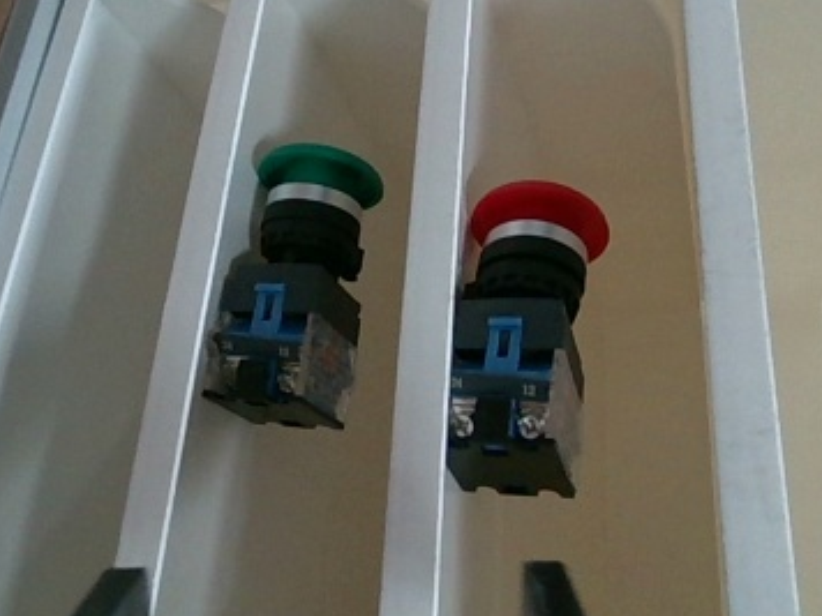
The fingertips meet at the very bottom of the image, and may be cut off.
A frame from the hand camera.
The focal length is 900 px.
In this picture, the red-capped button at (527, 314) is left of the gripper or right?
right
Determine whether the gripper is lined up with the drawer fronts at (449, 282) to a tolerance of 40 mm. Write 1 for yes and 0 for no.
0
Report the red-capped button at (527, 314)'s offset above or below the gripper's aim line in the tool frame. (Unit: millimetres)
up by 47 mm
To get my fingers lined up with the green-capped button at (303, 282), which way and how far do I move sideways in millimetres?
left by 14 mm
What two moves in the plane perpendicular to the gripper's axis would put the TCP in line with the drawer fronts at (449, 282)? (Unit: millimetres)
right by 23 mm, up by 54 mm
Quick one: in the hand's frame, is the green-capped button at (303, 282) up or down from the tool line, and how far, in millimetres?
up by 51 mm
